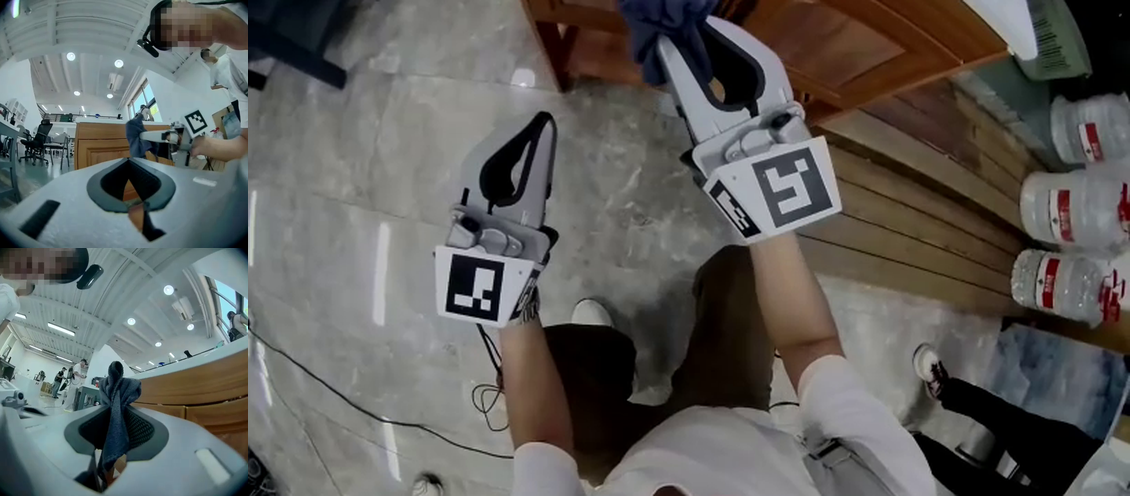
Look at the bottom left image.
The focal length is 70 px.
camera to the cloth @ (116, 409) distance pls
[centimetres] Leave out the unit.
9.8
quick q: the spot at pixel (73, 334) farther from cam than the spot at pixel (87, 331)? Return a boolean.
false
does the spot at pixel (182, 374) exceed 6 cm in distance from the camera
Return a boolean.
true
I want to know how far the spot at pixel (94, 318) is from the camera. [centimetres] Leave out the unit.
192.4
